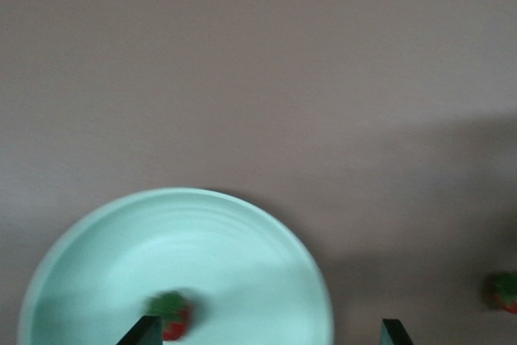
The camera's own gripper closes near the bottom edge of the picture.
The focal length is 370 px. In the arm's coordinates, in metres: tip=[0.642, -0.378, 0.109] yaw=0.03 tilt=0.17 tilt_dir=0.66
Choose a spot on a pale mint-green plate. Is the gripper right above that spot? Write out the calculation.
Pale mint-green plate: pixel (244, 252)
Going straight down, the gripper lands at: (261, 285)
Gap right in the image ≈ -0.012 m
Gap up in the image ≈ 0.024 m
Image right, in the arm's axes = (cos(yaw), sin(yaw)) = (cos(0.03), sin(0.03)) = (1.000, 0.030)
Image up, in the arm's axes = (-sin(yaw), cos(yaw)) = (-0.030, 1.000)
Move = gap right * image right + gap up * image up = -0.012 * (1.000, 0.030) + 0.024 * (-0.030, 1.000) = (-0.013, 0.024) m
Goal = tip + move = (0.642, -0.378) + (-0.013, 0.024) = (0.629, -0.354) m
Length of the move = sqrt((-0.013)^2 + 0.024^2) = 0.027 m
Lined up (within 0.02 m)? 0.027 >= 0.02, so no
